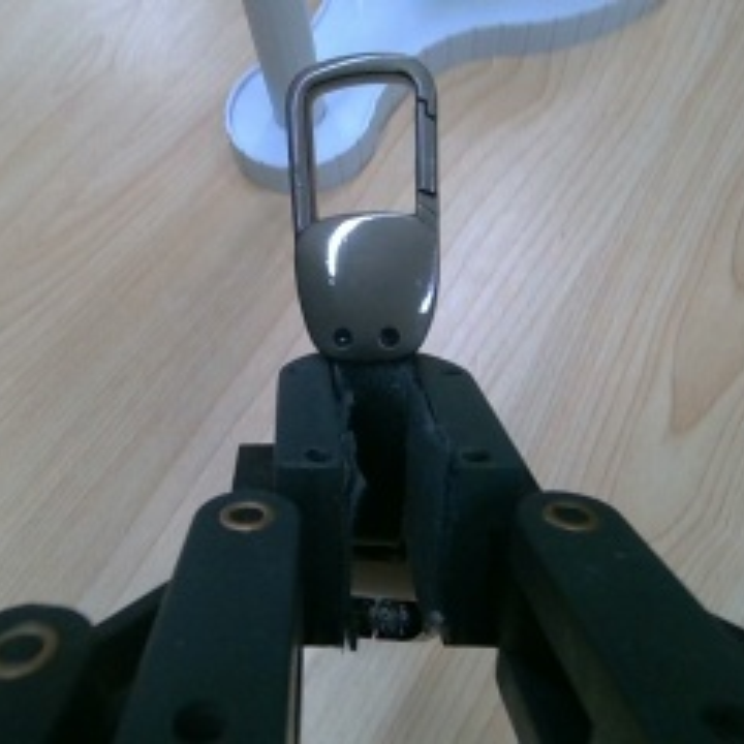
### Give me the longest visible dimension of the grey metal snap-hook clip.
[a] 86mm
[b] 151mm
[c] 49mm
c

### Give me the depth of the white stand.
[a] 396mm
[b] 168mm
[c] 258mm
c

### Depth to the grey metal snap-hook clip, please.
[a] 25mm
[b] 108mm
[c] 66mm
[d] 41mm
b

### For my lab report, what is the width of the grey metal snap-hook clip?
[a] 25mm
[b] 7mm
[c] 4mm
[d] 13mm
a

